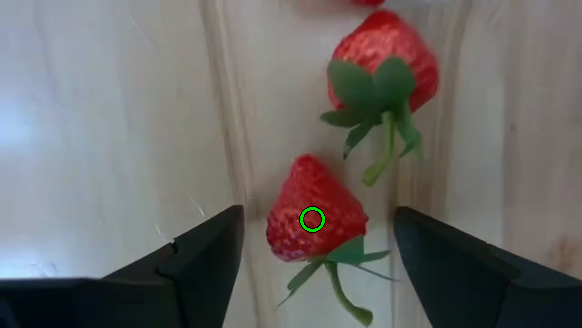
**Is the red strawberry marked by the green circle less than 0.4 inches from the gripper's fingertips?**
no

